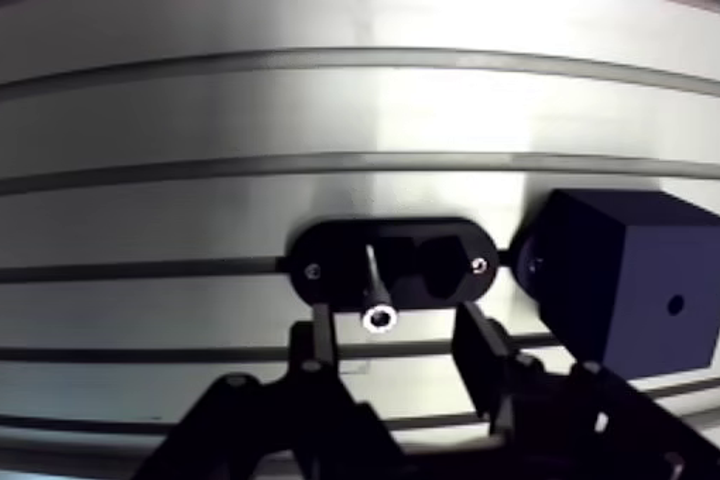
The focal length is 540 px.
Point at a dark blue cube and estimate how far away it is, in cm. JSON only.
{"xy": [637, 290], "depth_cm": 19.9}
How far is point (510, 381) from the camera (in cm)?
12.6
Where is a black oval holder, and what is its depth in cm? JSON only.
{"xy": [393, 264], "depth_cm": 25.8}
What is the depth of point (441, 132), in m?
0.246
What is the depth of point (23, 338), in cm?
28.3
